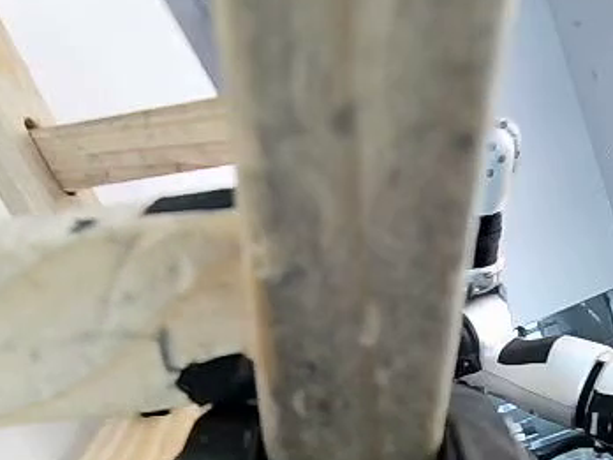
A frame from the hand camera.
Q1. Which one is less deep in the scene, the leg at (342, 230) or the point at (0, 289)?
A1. The leg at (342, 230).

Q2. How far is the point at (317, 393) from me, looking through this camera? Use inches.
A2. ~2.4 inches.

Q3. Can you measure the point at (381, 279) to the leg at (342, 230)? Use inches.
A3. ~0.3 inches.

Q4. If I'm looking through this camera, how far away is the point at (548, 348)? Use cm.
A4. ~40.9 centimeters.

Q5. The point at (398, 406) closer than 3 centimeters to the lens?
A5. No.

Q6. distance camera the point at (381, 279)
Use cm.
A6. ~5.7 centimeters.

